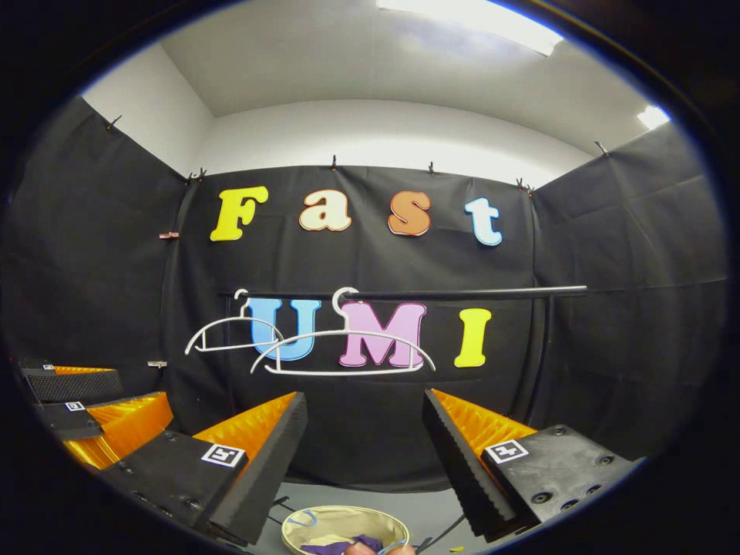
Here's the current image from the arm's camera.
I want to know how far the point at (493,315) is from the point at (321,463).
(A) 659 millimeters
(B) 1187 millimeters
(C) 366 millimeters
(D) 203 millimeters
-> (B)
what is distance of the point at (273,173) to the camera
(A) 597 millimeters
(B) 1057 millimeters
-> (B)
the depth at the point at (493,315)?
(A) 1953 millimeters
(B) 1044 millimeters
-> (B)
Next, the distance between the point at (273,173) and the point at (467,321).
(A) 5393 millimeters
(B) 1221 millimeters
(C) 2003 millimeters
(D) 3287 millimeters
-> (B)
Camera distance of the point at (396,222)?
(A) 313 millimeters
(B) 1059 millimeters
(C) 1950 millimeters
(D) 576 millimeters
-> (B)
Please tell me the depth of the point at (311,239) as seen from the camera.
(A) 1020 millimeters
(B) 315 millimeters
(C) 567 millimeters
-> (A)
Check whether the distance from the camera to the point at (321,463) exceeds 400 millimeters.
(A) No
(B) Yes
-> (B)
